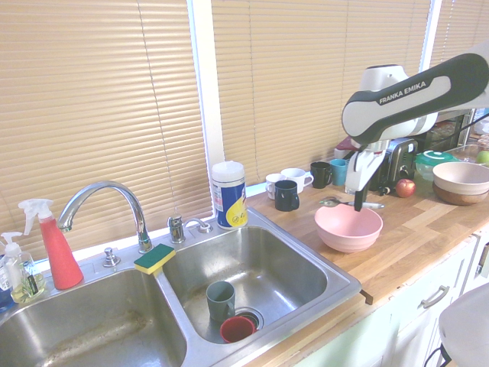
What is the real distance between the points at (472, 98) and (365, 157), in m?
0.266
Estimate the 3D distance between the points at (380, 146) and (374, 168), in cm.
8.0
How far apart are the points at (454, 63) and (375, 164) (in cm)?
36.3
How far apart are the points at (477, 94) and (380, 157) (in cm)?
38.8
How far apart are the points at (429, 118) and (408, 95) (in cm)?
13.7
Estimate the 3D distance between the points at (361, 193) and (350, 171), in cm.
12.0
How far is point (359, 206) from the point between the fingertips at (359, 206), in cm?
1.4
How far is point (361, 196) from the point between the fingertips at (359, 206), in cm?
4.5
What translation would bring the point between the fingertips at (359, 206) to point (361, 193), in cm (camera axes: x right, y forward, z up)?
-1.0, -3.8, 3.7
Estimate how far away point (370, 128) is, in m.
0.528
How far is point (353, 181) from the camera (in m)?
0.664
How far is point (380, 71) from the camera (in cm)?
60.3
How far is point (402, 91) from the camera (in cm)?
46.3
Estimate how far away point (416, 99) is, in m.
0.446
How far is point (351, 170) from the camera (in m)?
0.660
